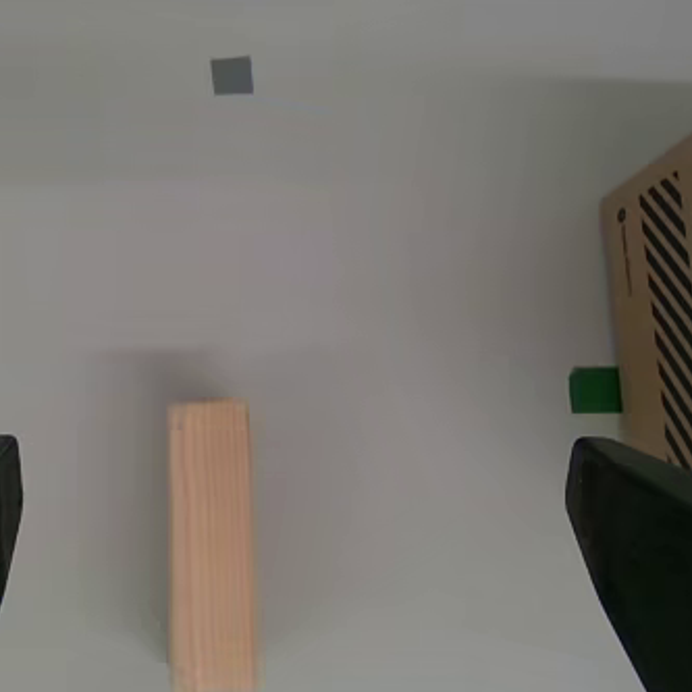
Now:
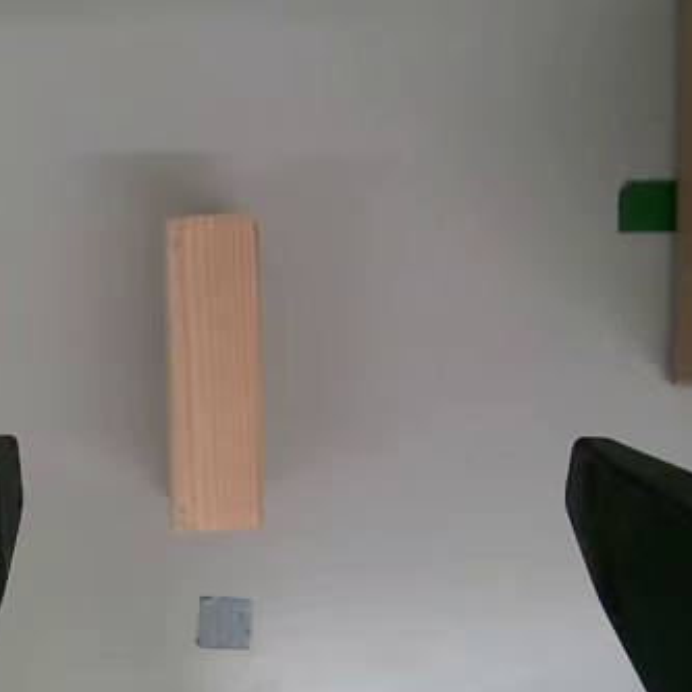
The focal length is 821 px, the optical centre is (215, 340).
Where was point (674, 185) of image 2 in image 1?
[616, 372]
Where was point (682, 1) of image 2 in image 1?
[605, 218]
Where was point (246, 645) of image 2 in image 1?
out of view
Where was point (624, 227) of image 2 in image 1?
[576, 408]
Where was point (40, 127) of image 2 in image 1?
[59, 326]
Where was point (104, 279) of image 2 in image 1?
[113, 459]
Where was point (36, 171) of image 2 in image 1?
[54, 364]
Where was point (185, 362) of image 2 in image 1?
[185, 532]
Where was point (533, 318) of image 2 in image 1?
[501, 492]
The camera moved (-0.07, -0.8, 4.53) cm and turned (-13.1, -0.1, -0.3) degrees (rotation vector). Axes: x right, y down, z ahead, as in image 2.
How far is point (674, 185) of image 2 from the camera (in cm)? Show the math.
Same point in image 1: (616, 372)
Lens distortion: small
Without the rotation = (616, 372) rotated by (13.1, 0.1, 0.3) degrees = (625, 184)
Disparity in x = 625 - 674 = -49 px
Pixels from centre = 625 - 215 = 410 px
Depth = (focal length × move right - pixels from centre × move ahead) / disparity = (821 × (-0.07) - 410 × 4.53) / (-49) = (-57.47 - 1857.3) / (-49) = -1914.77 / (-49) = 39.1 cm
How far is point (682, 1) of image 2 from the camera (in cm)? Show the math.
Same point in image 1: (605, 218)
Lens distortion: too large to triangulate
Depth ≈ 37.9 cm
